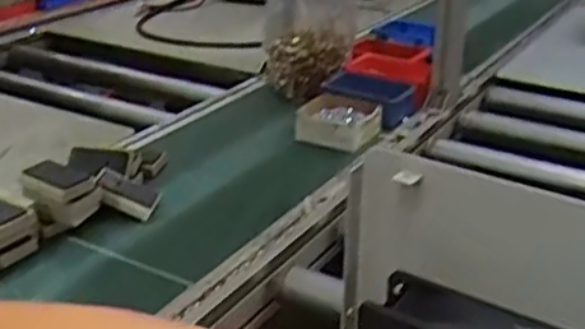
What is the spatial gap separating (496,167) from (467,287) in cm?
83.2

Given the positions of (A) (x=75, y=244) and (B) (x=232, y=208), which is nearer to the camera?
(A) (x=75, y=244)

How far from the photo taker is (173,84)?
1.430 m

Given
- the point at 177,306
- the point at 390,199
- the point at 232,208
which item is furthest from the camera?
the point at 232,208

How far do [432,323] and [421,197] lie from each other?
0.208 ft

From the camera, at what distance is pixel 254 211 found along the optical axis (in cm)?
102.7

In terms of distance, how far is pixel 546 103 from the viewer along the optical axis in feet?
4.266

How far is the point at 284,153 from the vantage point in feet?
3.642

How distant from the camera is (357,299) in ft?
1.370

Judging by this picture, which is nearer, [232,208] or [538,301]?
[538,301]

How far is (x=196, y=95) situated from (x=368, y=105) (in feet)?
1.255

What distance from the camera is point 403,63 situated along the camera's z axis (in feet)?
4.330

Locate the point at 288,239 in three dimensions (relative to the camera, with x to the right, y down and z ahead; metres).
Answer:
(-0.005, 0.090, 0.921)

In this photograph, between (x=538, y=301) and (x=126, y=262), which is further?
(x=126, y=262)

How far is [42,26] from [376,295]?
57.24 inches

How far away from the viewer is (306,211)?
94.1 centimetres

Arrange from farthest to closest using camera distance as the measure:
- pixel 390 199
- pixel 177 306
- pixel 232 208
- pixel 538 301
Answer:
pixel 232 208
pixel 177 306
pixel 390 199
pixel 538 301

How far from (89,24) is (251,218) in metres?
0.880

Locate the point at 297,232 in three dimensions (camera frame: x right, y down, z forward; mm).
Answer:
(6, 82, 916)

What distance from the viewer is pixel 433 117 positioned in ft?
4.180

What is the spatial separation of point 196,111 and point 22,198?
0.443 meters

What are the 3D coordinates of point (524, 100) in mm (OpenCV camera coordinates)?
(407, -113, 1325)

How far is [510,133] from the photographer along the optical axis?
1.263 meters
